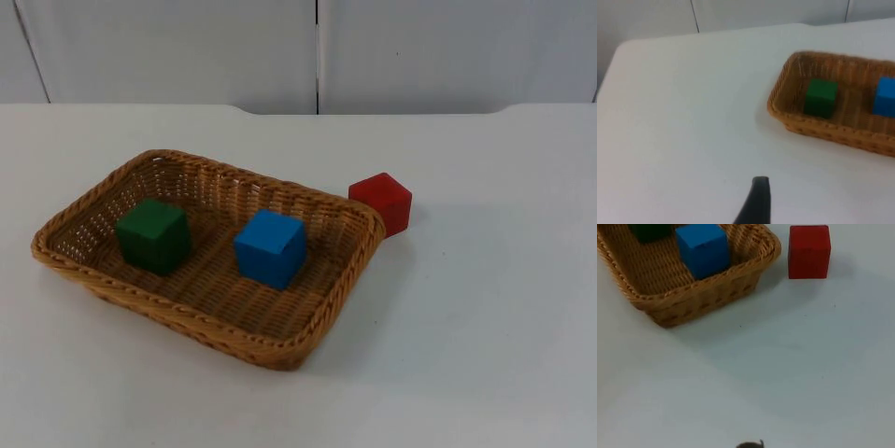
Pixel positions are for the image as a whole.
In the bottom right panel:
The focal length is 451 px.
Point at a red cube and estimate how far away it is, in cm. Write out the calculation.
Location: (810, 250)
Edges: (809, 226), (809, 278)
Size in the image = 278 − 226 = 52 px
Actual size ≈ 6.6 cm
Depth = focal length × actual size ÷ size in the image = 451 × 6.6 ÷ 52 = 57.2 cm
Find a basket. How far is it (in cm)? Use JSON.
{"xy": [702, 301], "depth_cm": 52.7}
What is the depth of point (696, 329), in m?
0.541
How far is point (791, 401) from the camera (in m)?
0.466
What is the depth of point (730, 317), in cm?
55.1
